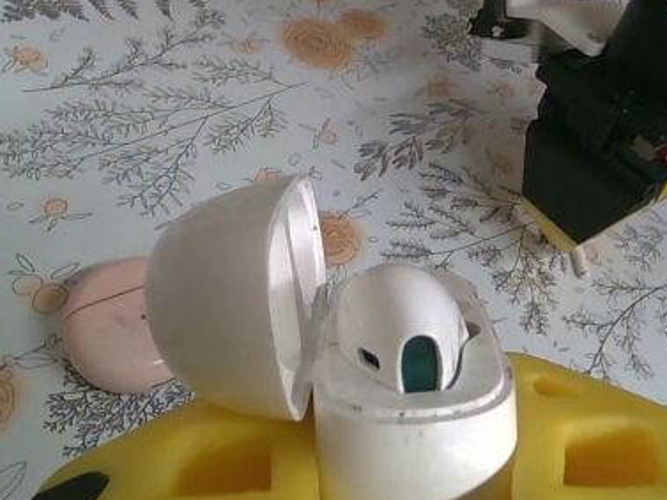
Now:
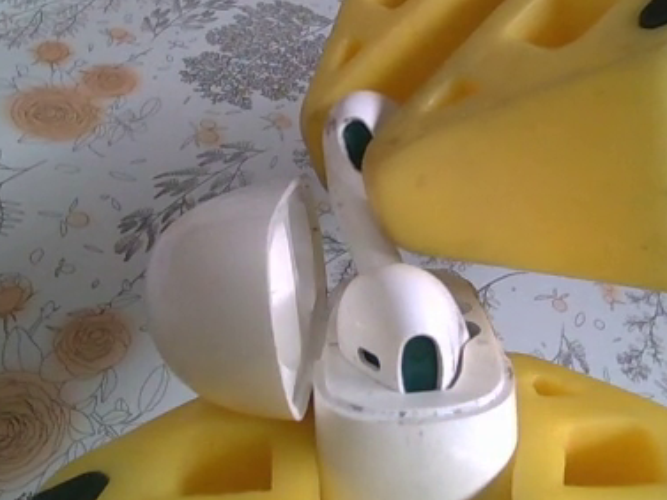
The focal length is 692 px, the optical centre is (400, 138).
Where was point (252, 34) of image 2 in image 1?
hidden
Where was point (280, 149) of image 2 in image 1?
[500, 113]
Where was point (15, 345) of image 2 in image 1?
hidden
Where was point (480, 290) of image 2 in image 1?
out of view
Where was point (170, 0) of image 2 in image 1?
out of view
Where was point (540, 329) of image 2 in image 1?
out of view
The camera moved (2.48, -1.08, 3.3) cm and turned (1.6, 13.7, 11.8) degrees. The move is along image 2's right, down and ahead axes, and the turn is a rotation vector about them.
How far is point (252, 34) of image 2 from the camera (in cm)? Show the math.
Match in image 1: hidden, so can't triangulate
Depth: about 47.6 cm
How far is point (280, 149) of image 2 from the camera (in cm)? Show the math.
Match in image 1: (500, 113)
Lens distortion: small
With the camera's turn undone = (500, 113) rotated by (-1.6, -13.7, -11.8) degrees = (330, 130)
Parallax in x = 330 - 280 = 50 px
Pixels from centre = 330 - 400 = -70 px
Depth = (focal length * move right - pixels from centre * move ahead) / parallax = (692 * 2.48 - (-70) * 3.3) / 50 = (1716.16 - (-231)) / 50 = 1947.16 / 50 = 38.9 cm
